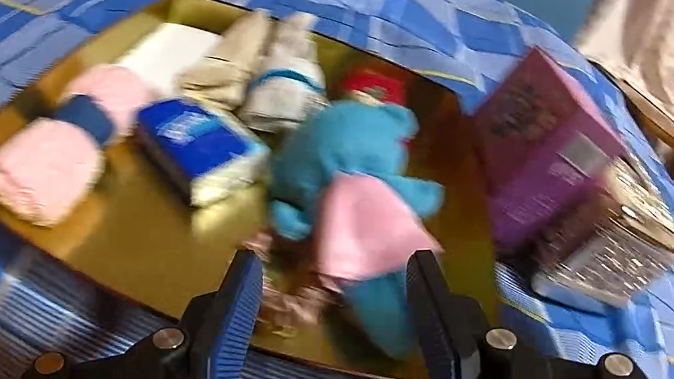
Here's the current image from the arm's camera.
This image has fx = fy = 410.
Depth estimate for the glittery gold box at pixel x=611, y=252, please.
23.3 centimeters.
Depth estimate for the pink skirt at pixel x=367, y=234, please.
20.2 centimeters.
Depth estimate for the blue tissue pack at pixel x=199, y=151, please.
22.2 centimeters.
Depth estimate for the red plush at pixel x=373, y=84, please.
34.6 centimeters.
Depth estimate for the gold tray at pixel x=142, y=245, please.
19.6 centimeters.
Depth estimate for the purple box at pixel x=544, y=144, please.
22.8 centimeters.
